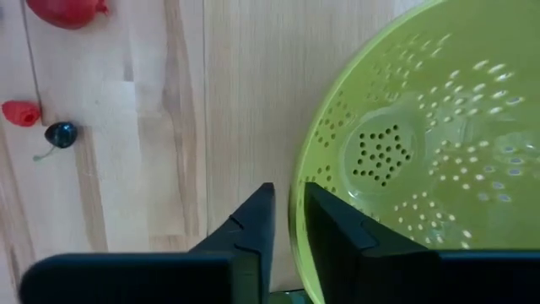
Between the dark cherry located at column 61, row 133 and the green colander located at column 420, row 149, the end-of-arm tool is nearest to the green colander.
